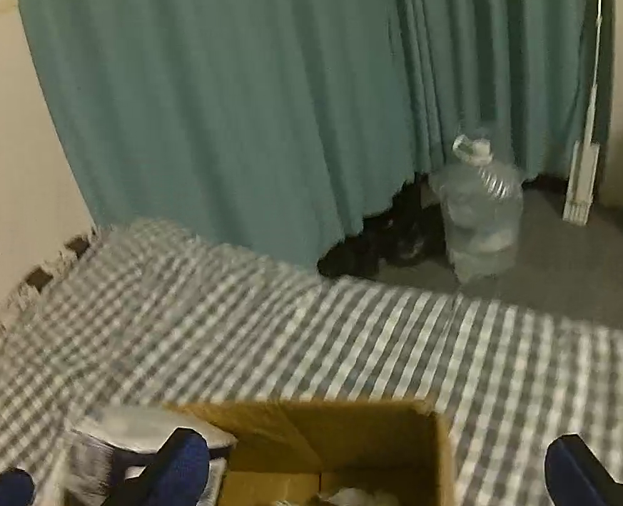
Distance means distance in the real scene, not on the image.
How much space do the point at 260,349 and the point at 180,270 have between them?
22.6cm

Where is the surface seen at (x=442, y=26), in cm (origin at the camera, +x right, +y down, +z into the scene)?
(53.7, -103.4, 172.7)

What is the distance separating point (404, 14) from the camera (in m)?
1.719

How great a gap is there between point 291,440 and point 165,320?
11.62 inches

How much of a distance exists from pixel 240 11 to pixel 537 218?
1.413 m

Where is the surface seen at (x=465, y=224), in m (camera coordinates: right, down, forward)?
(0.508, -0.102, 1.404)

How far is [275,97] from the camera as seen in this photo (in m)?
1.228

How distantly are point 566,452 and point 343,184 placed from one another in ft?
5.100

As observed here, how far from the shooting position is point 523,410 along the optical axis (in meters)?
0.297

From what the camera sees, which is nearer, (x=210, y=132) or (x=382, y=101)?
(x=210, y=132)

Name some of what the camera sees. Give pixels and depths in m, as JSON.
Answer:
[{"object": "checked blanket", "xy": [380, 347], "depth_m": 0.383}]

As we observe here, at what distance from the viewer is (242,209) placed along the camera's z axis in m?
1.192

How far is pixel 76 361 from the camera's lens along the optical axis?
463 millimetres

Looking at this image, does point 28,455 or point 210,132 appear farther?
point 210,132

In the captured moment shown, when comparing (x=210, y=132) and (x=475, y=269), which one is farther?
(x=475, y=269)

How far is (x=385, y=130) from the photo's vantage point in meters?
1.813

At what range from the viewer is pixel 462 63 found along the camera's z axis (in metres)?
1.783

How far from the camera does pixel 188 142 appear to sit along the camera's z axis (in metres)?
1.015
